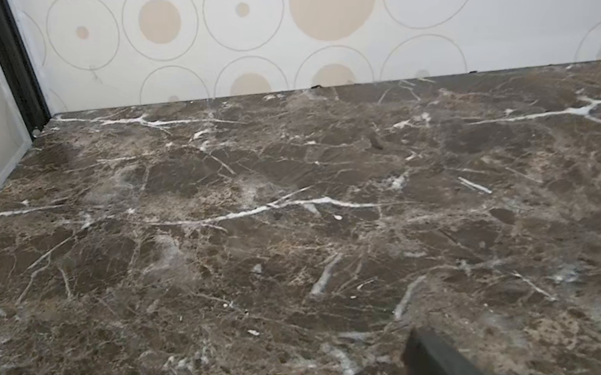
Input: Could you estimate how far pixel (x=435, y=261) is from the camera?
Output: roughly 13.6 inches
Input: Looking at this photo, what's the depth of pixel (x=338, y=253)?
Output: roughly 13.8 inches
Input: Depth reading at pixel (x=417, y=91)?
Output: roughly 20.8 inches
Input: How much farther from the viewer is pixel (x=543, y=164) than pixel (x=20, y=344)?
Output: roughly 5.6 inches
